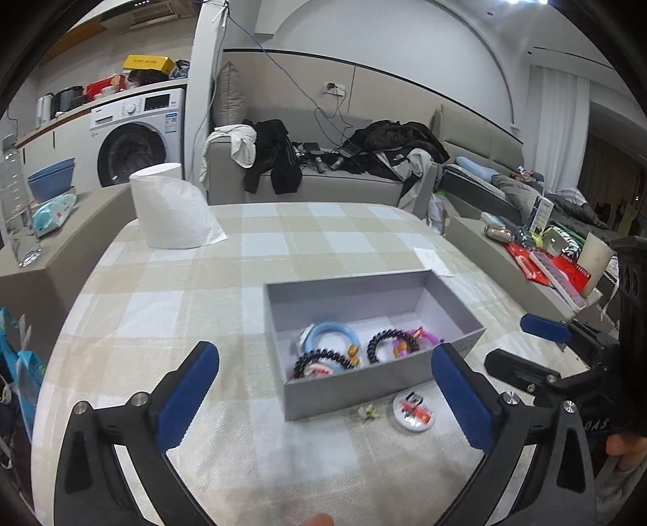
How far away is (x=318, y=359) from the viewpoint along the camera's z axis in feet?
0.662

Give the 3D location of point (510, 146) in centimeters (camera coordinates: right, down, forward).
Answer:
(224.1, -155.6, 204.0)

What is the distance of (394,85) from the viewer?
5.142 ft

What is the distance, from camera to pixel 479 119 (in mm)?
1811

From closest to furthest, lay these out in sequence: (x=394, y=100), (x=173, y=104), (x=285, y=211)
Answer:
(x=285, y=211) → (x=173, y=104) → (x=394, y=100)

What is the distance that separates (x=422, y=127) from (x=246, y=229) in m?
1.490

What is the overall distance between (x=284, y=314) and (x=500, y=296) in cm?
36.0

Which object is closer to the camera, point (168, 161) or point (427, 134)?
point (168, 161)

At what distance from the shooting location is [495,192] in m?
1.468

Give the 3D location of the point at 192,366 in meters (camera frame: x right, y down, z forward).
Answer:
(-0.051, 0.035, 0.083)

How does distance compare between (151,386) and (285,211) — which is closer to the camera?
(151,386)

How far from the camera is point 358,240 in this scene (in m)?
0.435

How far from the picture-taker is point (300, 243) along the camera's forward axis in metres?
0.399

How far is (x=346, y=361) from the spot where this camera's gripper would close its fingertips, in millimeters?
84

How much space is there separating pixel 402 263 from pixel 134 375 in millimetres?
391

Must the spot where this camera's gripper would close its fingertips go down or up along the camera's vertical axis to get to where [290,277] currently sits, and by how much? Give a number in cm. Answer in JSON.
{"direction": "up", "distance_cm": 3.3}

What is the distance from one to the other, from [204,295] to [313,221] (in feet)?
0.892

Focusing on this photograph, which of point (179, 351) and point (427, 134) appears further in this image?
point (427, 134)

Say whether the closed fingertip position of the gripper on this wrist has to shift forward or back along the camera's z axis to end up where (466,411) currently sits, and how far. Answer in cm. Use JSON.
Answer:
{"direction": "back", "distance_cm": 6.2}

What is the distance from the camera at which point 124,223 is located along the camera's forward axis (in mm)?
438

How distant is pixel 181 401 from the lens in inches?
2.71

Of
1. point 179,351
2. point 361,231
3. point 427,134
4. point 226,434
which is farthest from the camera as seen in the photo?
point 427,134

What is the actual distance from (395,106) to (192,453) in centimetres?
230.7

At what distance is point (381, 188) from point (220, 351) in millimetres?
1321

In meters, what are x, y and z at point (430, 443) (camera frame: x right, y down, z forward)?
(0.089, 0.138, 0.157)

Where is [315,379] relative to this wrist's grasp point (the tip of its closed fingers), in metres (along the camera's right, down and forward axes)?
(-0.004, 0.025, 0.007)

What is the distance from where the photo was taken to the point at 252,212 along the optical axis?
481 millimetres
